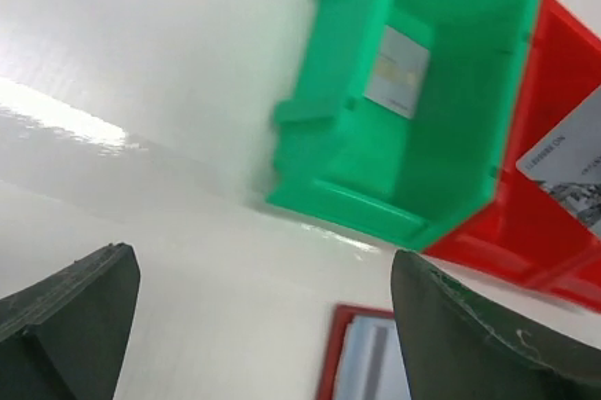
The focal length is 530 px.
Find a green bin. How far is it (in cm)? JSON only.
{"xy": [391, 171], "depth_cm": 38.4}
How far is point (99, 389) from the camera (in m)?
0.116
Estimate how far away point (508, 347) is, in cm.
7.7
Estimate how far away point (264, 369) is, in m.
0.347
